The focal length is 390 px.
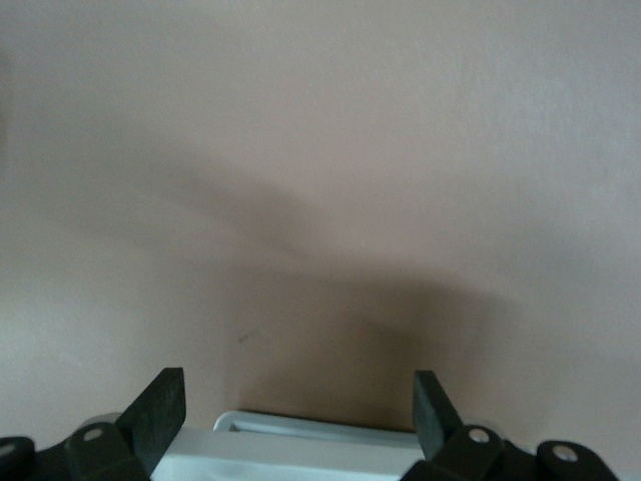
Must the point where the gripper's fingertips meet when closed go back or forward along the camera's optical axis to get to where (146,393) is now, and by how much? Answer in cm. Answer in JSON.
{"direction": "back", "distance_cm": 3.6}

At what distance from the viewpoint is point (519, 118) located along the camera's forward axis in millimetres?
234

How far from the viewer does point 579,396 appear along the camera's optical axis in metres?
0.32

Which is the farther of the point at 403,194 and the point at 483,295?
the point at 483,295

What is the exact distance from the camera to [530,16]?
0.696 ft

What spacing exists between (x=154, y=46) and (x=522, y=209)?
251 mm

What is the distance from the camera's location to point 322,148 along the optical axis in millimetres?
246

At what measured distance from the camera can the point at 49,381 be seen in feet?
1.10

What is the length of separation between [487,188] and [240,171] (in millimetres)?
161

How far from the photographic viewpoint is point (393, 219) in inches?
10.37

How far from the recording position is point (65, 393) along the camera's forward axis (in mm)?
341

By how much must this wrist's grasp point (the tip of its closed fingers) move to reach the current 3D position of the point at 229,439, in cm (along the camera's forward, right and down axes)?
(0.2, -3.0, 2.2)

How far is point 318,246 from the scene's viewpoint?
274 millimetres

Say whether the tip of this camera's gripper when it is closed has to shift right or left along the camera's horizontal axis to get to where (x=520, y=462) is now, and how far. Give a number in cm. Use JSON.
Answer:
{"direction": "right", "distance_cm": 6.2}

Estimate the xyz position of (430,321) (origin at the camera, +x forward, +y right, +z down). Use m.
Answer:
(0.295, 0.081, 0.058)

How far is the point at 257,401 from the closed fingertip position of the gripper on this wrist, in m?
0.19

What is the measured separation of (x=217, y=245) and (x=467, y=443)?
0.21 m

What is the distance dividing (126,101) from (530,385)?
0.36 metres

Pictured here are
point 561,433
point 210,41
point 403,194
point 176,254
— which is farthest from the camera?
point 561,433

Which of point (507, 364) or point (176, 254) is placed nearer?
point (176, 254)

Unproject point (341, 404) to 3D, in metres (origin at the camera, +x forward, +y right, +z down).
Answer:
(0.333, 0.015, 0.137)

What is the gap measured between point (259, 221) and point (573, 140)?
0.21 m

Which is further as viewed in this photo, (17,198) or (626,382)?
(626,382)

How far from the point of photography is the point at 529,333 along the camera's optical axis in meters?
0.30

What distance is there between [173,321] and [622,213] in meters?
0.33

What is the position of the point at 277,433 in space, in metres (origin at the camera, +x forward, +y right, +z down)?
(0.327, -0.039, 0.159)

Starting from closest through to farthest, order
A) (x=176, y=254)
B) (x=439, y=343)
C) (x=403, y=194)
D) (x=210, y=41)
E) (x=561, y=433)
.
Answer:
(x=210, y=41) < (x=403, y=194) < (x=176, y=254) < (x=439, y=343) < (x=561, y=433)
